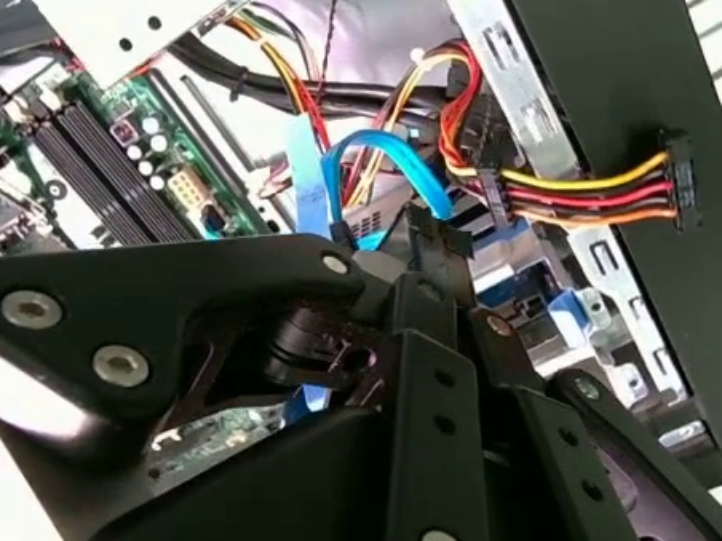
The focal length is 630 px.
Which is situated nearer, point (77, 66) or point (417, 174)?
point (417, 174)

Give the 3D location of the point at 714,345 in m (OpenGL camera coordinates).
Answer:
(0.110, -0.023, -0.193)

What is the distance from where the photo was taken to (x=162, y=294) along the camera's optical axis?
86mm

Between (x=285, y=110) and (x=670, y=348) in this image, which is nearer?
(x=670, y=348)

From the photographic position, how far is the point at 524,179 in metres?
0.169

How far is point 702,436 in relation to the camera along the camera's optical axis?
215 millimetres

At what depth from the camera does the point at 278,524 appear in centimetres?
6.7

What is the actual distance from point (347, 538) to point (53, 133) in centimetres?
31.2

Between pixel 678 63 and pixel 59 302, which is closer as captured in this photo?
pixel 59 302

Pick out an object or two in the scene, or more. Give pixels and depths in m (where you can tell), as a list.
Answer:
- blue data cable (414,169)
- black connector (452,240): 0.164 m

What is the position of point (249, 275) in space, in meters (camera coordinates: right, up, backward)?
(-0.018, -0.001, -0.101)

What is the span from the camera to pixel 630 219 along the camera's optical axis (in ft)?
0.544

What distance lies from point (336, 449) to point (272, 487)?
0.040 feet

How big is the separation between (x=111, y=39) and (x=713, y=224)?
0.561 feet

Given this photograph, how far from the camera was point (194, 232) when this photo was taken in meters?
0.349

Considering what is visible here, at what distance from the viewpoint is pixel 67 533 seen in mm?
63

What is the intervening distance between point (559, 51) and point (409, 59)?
17.0 cm

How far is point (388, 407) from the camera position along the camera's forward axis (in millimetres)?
86
